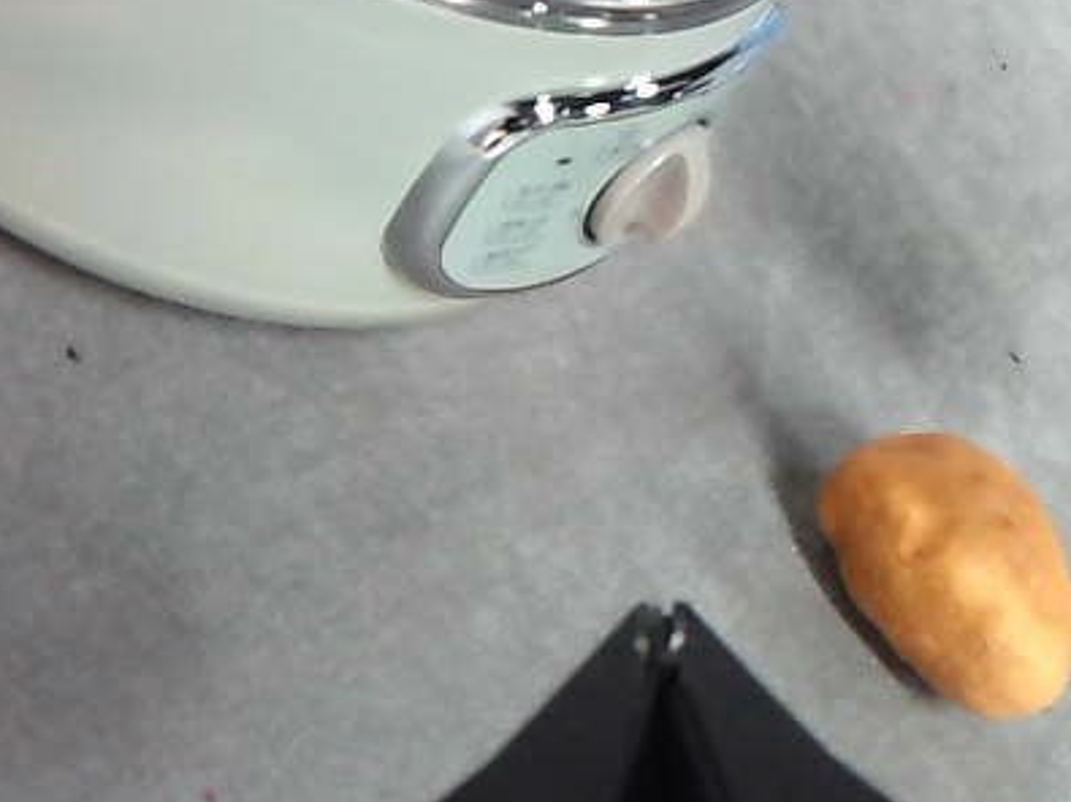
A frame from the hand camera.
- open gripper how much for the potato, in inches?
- Around 2.6 inches, I'd say.
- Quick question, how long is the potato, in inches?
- It's about 3.7 inches long.
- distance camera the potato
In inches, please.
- Depth: 14.2 inches.
